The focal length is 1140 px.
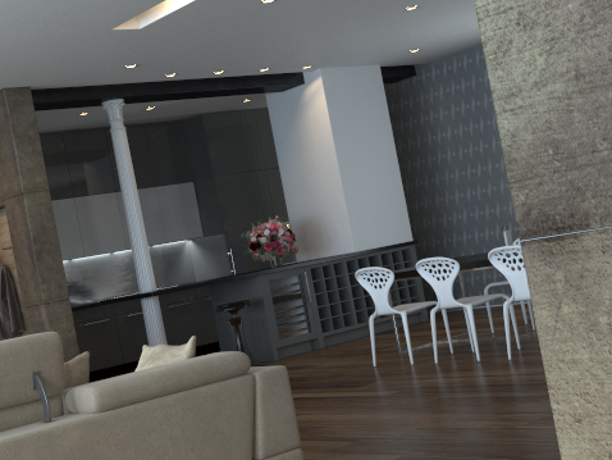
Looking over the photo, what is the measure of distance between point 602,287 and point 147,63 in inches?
312

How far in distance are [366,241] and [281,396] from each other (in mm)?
7726

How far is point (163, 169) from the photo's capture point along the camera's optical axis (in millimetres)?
14304

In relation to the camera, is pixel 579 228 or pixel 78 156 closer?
pixel 579 228

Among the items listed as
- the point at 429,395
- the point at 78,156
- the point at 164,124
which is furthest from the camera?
the point at 164,124

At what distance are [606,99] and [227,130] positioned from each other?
11932mm

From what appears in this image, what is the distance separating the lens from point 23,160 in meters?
10.1

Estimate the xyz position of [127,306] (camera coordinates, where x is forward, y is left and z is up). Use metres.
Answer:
(13.20, 2.10, -0.90)

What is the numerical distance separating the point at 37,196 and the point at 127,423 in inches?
234

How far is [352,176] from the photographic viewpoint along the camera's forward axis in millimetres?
12703

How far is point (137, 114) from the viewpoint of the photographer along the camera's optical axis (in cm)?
1333

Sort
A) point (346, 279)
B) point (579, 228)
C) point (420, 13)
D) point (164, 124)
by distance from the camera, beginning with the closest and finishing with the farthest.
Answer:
point (579, 228) < point (420, 13) < point (346, 279) < point (164, 124)

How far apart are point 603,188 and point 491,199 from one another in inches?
422

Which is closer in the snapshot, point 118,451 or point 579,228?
point 579,228

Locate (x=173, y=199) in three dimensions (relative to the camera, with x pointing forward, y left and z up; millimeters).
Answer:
(14341, 1683, 391)

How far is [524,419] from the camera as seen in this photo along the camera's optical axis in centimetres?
601

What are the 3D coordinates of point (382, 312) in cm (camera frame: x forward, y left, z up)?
(948, -62, -68)

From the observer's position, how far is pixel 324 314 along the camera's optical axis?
12.3 meters

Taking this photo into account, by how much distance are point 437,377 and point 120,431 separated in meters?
4.11

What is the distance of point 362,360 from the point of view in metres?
10.2

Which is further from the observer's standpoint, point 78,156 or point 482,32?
point 78,156

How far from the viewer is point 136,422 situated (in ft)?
14.9

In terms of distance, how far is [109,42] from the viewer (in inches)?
357
